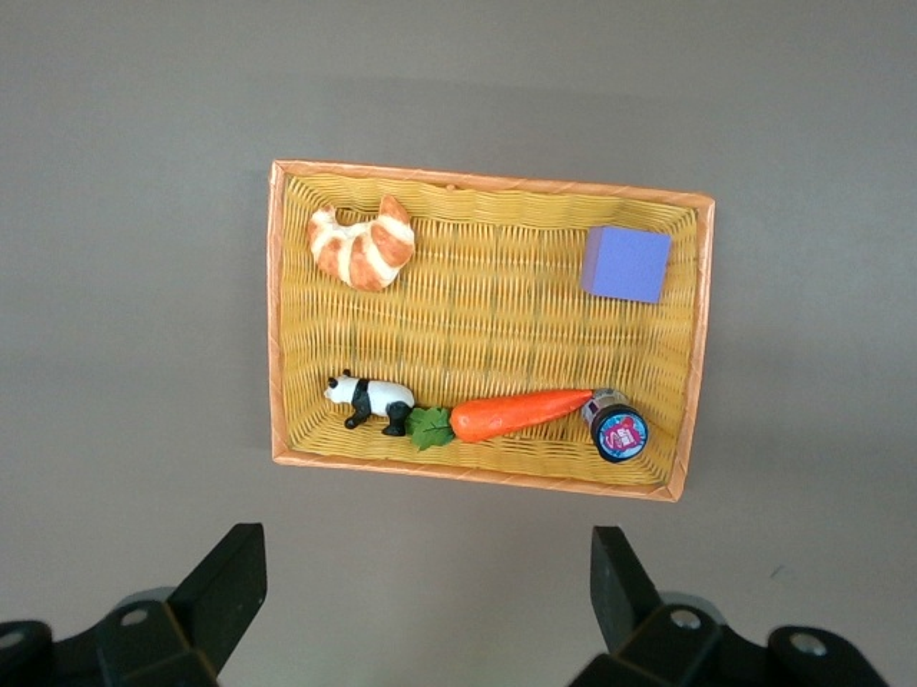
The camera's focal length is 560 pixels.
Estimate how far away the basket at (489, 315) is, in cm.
51.4
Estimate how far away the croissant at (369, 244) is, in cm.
53.8
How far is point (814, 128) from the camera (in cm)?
52.5
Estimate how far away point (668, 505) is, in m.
0.589
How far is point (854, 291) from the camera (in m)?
0.546
